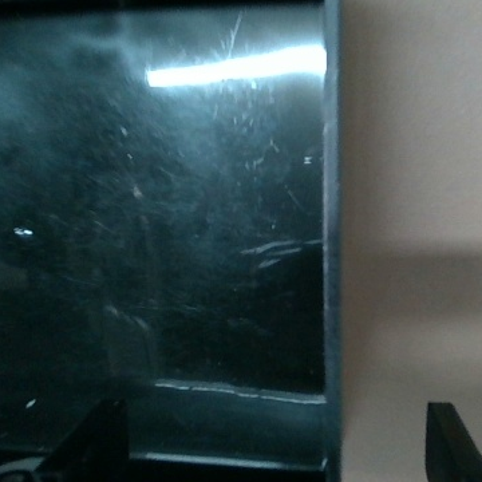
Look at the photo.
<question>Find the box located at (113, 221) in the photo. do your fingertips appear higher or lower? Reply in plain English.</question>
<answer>The fingertips are lower in the photo.</answer>
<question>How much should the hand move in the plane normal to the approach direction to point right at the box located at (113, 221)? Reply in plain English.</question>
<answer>To center the box located at (113, 221) on the tool axis, the gripper moves 8.5 cm to the left and 5.3 cm up.</answer>
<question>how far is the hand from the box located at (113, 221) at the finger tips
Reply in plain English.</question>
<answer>From the end effector fingertips to the box located at (113, 221) it is 13.3 cm.</answer>
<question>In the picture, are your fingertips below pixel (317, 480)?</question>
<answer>No.</answer>
